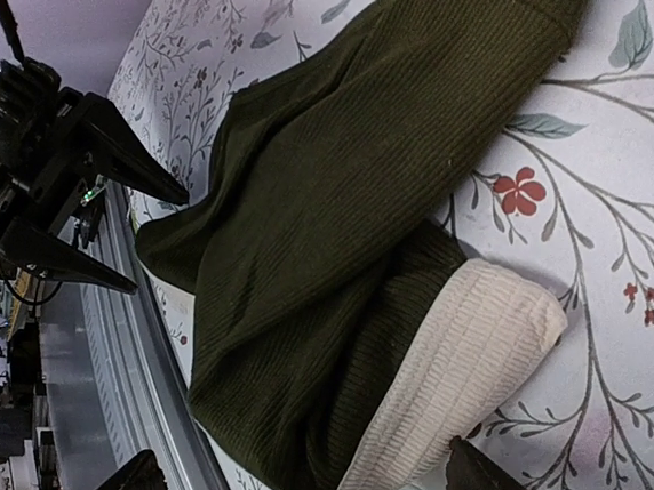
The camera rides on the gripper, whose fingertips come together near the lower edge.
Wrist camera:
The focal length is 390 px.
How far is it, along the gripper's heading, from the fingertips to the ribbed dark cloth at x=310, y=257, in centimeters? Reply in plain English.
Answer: Something like 4.8 centimeters.
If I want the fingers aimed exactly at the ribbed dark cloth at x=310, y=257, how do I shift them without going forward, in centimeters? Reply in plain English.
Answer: I'd say 0.2 centimeters to the right and 4.0 centimeters up.
